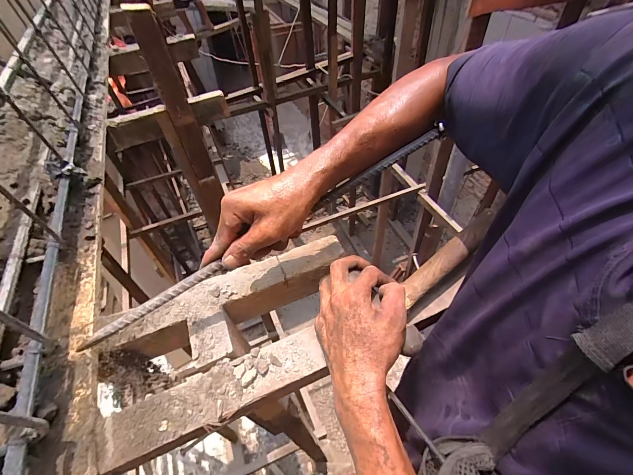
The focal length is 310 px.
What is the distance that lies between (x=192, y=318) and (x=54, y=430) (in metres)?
0.159

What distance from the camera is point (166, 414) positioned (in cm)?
32.2

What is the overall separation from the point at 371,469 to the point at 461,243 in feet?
0.879

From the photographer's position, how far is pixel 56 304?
401mm

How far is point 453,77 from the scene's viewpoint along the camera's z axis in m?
0.346

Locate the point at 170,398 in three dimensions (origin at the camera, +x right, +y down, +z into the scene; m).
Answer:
(-0.157, 0.173, 0.331)

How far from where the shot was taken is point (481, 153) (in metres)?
0.331

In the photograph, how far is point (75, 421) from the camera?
12.35 inches

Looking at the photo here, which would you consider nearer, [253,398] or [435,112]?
[253,398]

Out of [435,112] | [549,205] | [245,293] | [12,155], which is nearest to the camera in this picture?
[549,205]

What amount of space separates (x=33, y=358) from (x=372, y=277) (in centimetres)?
35.9

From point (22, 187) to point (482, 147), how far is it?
665 millimetres

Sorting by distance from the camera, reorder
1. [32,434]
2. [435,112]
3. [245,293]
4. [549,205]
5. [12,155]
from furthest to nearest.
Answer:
[12,155], [245,293], [435,112], [32,434], [549,205]

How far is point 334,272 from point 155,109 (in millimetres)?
622

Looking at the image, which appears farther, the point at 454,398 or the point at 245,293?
the point at 245,293

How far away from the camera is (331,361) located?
0.330 m

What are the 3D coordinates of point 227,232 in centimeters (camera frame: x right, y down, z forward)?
(-9.4, -0.5, 32.7)

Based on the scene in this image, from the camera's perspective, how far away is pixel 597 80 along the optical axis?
186 mm

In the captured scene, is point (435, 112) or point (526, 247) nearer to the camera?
point (526, 247)

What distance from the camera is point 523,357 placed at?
22.6 cm

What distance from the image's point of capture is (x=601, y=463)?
175mm

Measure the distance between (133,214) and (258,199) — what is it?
6.664ft

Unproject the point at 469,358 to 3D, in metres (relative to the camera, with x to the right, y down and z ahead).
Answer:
(0.143, 0.113, 0.289)
